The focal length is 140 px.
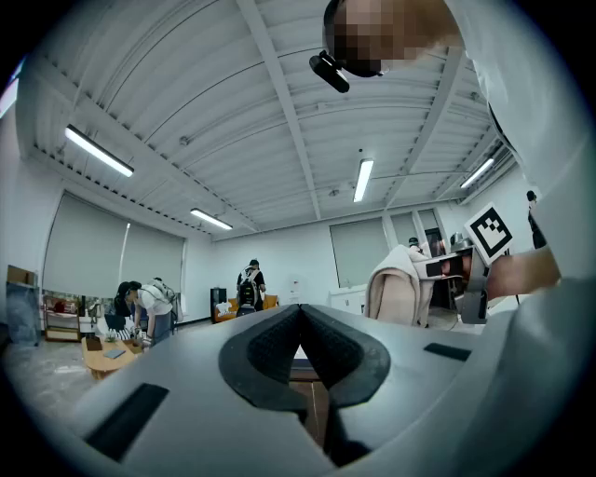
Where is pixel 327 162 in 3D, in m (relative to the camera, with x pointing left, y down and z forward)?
(-0.510, -1.265, 2.245)

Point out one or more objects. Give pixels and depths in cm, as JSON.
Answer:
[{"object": "cloth", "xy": [403, 284], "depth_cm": 17.7}]

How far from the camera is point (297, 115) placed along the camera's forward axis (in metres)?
1.403

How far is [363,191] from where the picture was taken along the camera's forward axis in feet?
8.313

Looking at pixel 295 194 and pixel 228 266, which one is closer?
pixel 295 194

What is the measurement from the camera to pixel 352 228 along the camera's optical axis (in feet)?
13.119

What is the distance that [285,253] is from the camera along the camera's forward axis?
4.189m

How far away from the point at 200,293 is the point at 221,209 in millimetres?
3157

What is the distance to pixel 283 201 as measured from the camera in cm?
335.7

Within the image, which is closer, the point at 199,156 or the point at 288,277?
the point at 199,156

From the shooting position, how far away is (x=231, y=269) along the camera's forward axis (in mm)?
4467

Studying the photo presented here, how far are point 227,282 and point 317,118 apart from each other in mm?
4999

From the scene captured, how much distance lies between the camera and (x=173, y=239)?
3582 mm

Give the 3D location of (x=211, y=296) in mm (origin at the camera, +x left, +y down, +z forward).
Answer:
(2718, 1939, 3847)

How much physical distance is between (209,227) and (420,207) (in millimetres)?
6904

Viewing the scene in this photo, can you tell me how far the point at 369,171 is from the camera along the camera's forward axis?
1982 mm

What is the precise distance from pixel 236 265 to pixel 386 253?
15.424 ft

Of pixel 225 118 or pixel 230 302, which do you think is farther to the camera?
pixel 230 302
